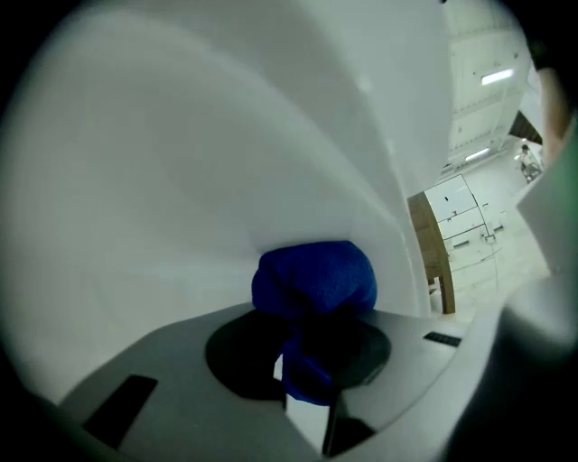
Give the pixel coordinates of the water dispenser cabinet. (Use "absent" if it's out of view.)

absent

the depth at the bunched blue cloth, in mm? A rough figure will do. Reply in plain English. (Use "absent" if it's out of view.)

About 81 mm.

